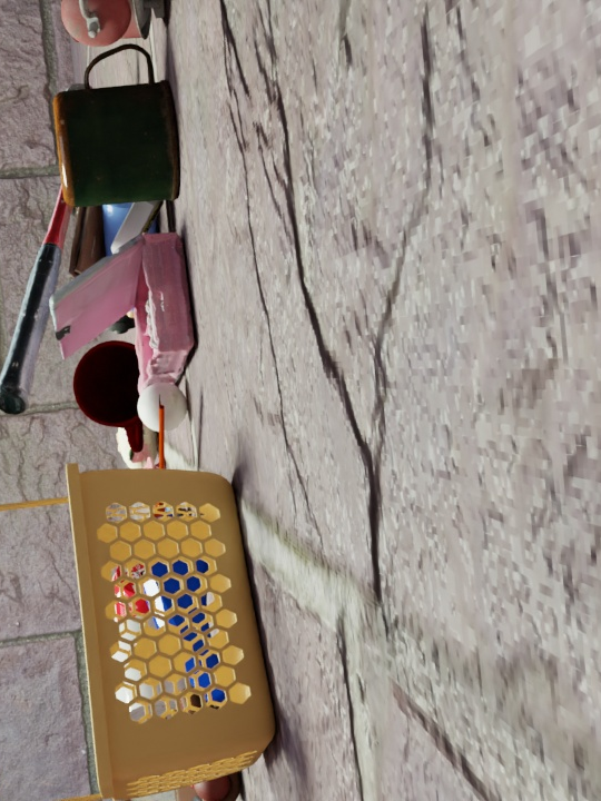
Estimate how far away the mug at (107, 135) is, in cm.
72.6
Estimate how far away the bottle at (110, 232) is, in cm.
93.2
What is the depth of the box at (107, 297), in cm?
83.0
